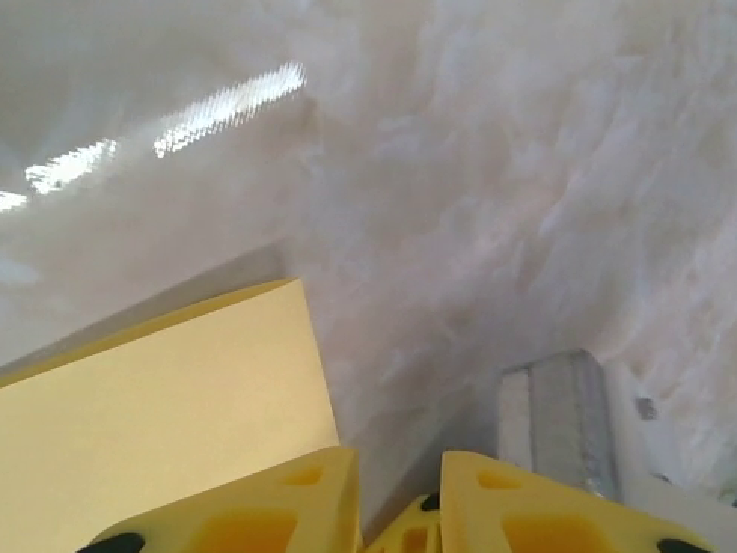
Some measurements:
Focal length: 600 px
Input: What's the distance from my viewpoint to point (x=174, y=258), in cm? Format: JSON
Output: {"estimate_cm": 15.8}
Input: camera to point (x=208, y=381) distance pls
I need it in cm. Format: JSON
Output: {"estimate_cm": 16.9}
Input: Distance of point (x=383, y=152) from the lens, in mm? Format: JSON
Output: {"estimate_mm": 188}
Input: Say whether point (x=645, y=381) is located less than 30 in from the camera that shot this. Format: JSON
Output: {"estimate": true}
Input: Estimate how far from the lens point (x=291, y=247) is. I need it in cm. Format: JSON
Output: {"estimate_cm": 17.6}
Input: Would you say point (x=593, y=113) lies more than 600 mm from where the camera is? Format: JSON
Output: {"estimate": false}
